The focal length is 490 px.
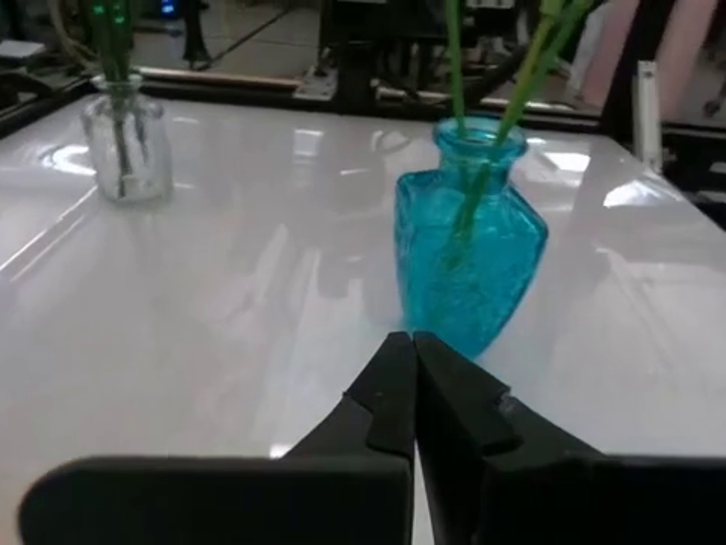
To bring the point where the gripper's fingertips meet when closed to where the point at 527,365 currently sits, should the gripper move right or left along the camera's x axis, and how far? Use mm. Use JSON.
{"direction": "right", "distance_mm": 88}

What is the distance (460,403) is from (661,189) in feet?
1.88

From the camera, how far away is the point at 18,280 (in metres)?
0.32

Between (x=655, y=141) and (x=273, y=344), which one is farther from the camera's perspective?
(x=655, y=141)

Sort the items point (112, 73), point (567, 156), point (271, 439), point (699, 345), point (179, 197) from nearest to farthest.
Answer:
point (271, 439)
point (699, 345)
point (112, 73)
point (179, 197)
point (567, 156)

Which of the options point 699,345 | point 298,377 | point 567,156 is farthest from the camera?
point 567,156

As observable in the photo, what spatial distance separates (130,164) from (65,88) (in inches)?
13.13

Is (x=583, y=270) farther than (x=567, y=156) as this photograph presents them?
No

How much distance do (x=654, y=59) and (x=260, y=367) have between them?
0.66 metres

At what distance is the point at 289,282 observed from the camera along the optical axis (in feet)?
1.14

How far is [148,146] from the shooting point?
1.311ft

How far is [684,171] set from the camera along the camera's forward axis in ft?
2.31

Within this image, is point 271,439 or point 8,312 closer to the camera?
point 271,439

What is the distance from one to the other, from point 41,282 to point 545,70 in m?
0.33

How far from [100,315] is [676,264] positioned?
0.44 meters

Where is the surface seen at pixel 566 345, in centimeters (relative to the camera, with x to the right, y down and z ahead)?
(12.9, 4.7, 30.9)

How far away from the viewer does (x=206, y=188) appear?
0.46m

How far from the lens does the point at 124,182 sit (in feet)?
1.33

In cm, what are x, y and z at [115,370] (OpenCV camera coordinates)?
(-13.5, 5.3, 26.5)

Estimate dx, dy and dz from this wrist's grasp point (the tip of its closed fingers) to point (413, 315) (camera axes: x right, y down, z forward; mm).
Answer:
(18, 4, 170)

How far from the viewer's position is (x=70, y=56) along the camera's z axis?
4133 mm

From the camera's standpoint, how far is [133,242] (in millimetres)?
372

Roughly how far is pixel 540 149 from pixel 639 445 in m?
0.46

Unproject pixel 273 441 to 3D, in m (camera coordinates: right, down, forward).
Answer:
(-0.044, 0.082, 0.236)

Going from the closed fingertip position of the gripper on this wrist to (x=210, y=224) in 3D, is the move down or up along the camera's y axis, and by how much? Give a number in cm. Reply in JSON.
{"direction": "up", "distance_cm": 5.9}

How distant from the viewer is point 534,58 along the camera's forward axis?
0.21 m

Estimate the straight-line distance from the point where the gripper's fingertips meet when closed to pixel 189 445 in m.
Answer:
0.16
